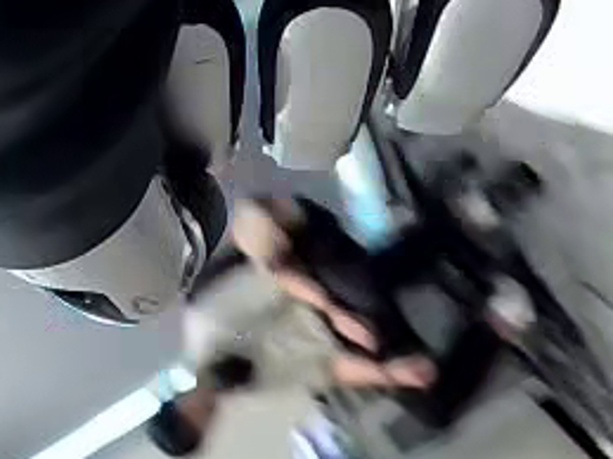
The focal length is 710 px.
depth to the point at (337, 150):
0.13 m
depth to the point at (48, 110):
0.07 m
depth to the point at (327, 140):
0.13 m
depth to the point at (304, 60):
0.12 m
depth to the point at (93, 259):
0.10 m
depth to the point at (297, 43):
0.11 m
